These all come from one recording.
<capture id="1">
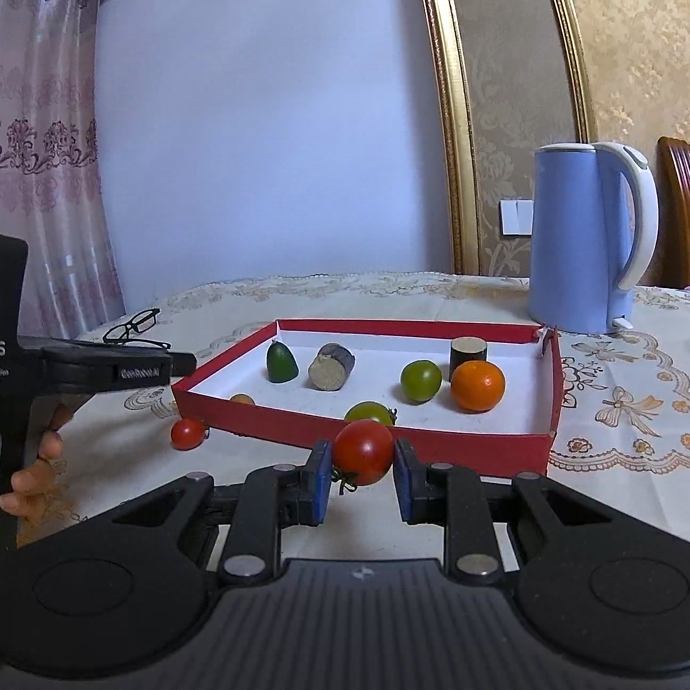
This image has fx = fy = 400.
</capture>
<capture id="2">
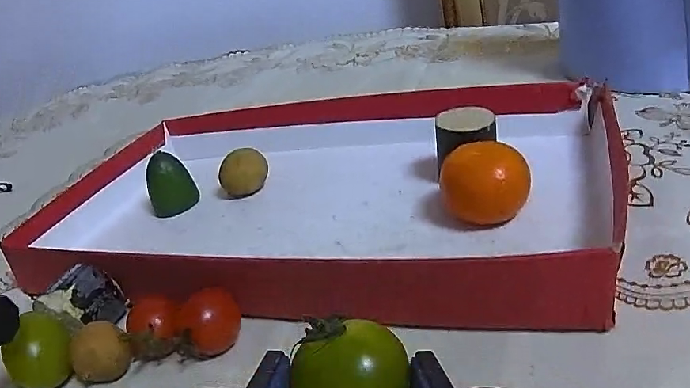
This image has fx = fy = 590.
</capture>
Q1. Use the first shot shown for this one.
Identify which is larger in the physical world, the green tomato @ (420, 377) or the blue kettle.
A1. The blue kettle.

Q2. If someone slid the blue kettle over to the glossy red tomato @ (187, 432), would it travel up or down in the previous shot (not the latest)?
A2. Down.

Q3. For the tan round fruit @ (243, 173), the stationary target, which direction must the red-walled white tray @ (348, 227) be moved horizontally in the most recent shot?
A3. Left.

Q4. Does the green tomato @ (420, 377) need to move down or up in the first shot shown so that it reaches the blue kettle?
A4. Up.

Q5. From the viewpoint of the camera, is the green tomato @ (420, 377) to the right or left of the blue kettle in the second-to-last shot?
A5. Left.

